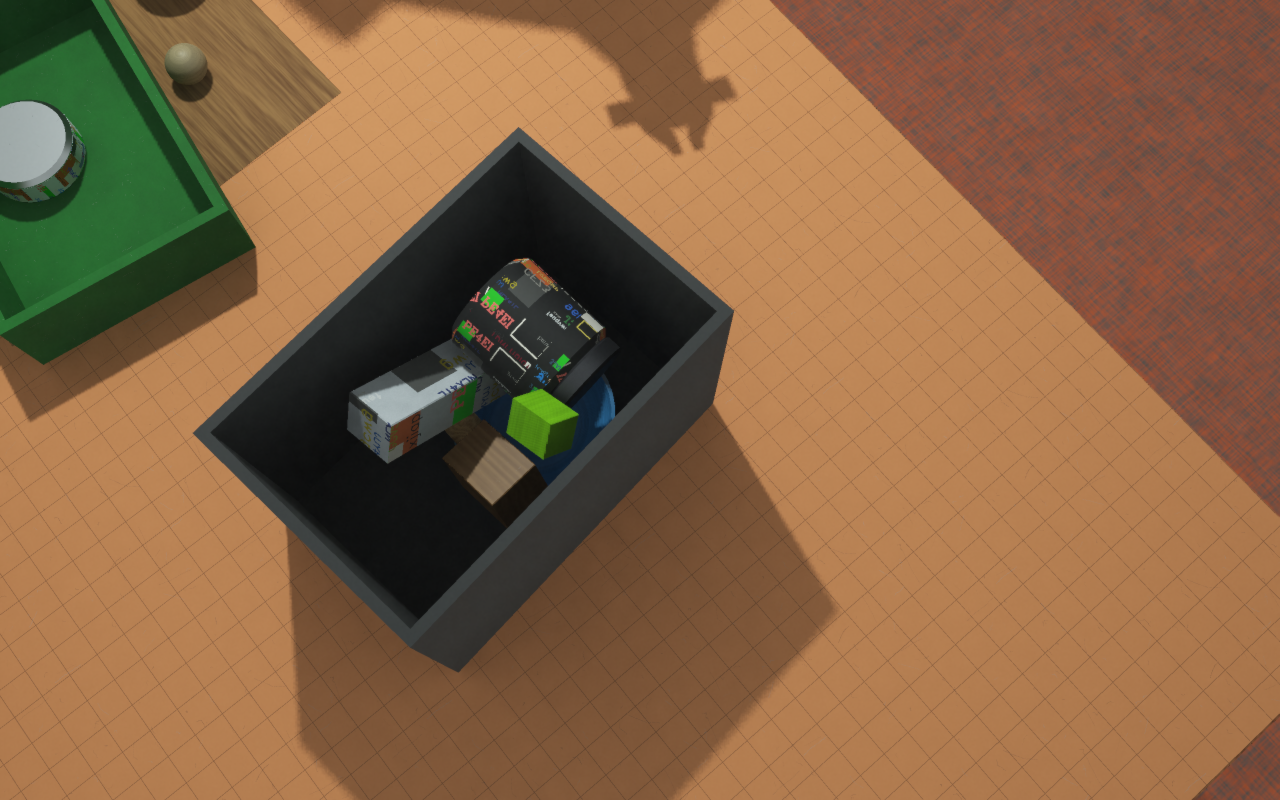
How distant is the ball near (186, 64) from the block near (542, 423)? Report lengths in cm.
52.0 cm

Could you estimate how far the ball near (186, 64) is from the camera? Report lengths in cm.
107.9 cm

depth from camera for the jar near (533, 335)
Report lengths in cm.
85.3 cm

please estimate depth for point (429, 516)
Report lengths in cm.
99.7 cm

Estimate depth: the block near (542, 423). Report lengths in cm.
82.5 cm

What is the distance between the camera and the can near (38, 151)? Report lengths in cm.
104.8 cm

